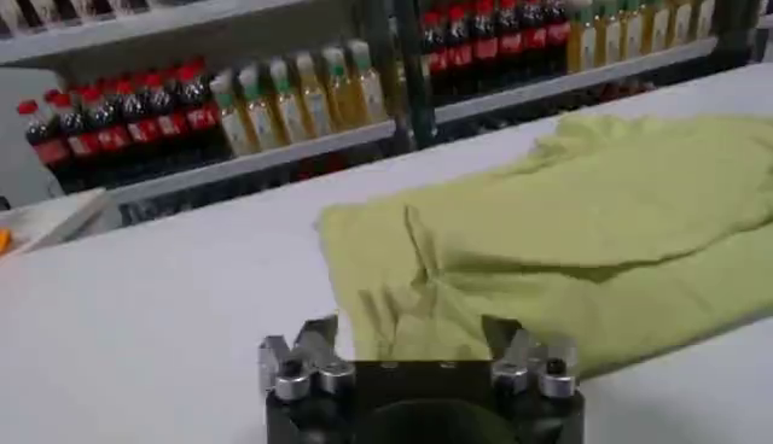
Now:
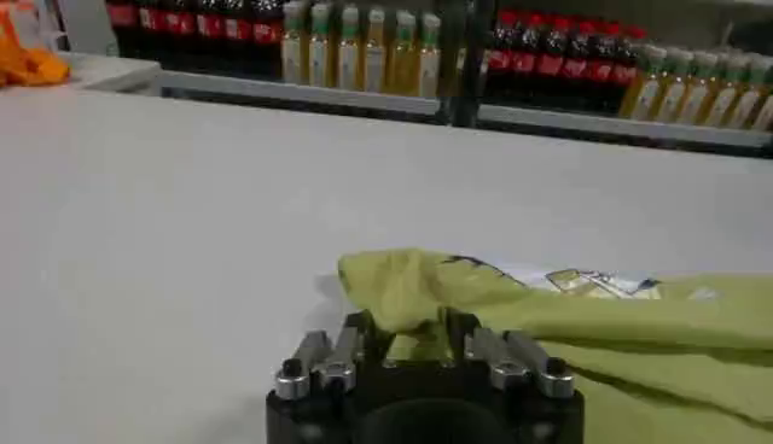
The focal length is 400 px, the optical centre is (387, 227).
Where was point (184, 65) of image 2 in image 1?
[131, 177]
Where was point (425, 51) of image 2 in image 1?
[363, 78]
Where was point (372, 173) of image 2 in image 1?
[363, 237]
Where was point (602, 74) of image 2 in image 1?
[538, 39]
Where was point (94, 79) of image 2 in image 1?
[41, 233]
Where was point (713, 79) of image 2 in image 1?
[643, 6]
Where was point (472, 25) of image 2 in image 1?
[400, 38]
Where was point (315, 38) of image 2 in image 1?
[252, 104]
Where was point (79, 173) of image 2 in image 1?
[44, 364]
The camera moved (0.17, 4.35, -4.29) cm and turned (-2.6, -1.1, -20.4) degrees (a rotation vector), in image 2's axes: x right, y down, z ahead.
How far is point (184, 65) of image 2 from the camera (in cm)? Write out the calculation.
In image 1: (131, 177)
Lens distortion: small
Without the rotation = (131, 177) rotated by (2.6, 1.1, 20.4) degrees = (175, 74)
Parallax in x = 175 − 184 = -9 px, too small to triangulate
Depth by eye ≈ 104.5 cm
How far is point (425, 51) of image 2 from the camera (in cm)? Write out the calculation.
In image 1: (363, 78)
Lens distortion: small
Without the rotation = (363, 78) rotated by (2.6, 1.1, 20.4) degrees = (428, 60)
Parallax in y = 60 − 51 = 9 px, too small to triangulate
Depth by eye ≈ 106.1 cm
